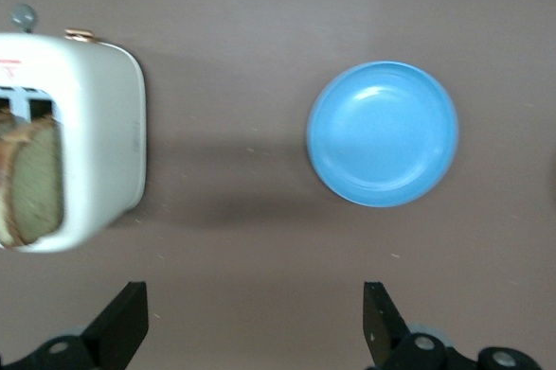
Which way is the white toaster, left or right of the gripper jaws?
Left
how far left-right is the blue plate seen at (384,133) relative to the hand
15.5 cm right
Tell me the up/down offset of the white toaster relative to the end effector's line of sight in the wrist image.
5.7 cm up
how much further forward from the jaw tips to the blue plate
About 35.3 cm
Up or down from the gripper's aim in the wrist cam: how far to the blue plate?
5.5 cm up
